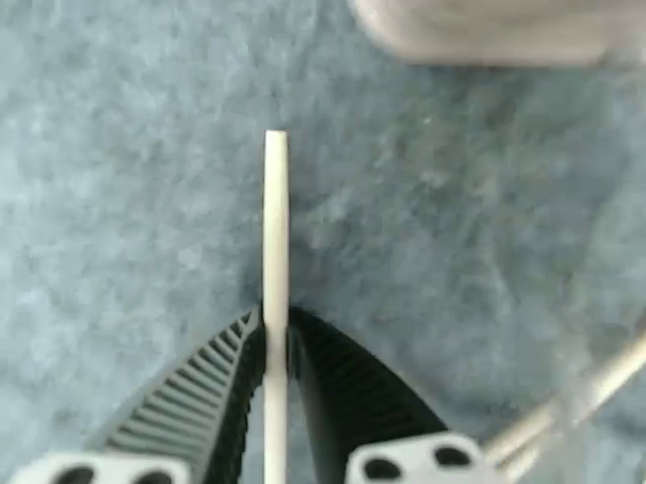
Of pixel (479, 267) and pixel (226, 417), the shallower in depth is pixel (226, 417).
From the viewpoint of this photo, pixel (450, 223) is 124 millimetres away.
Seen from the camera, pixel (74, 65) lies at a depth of 109 millimetres.
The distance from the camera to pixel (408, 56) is 110 millimetres.
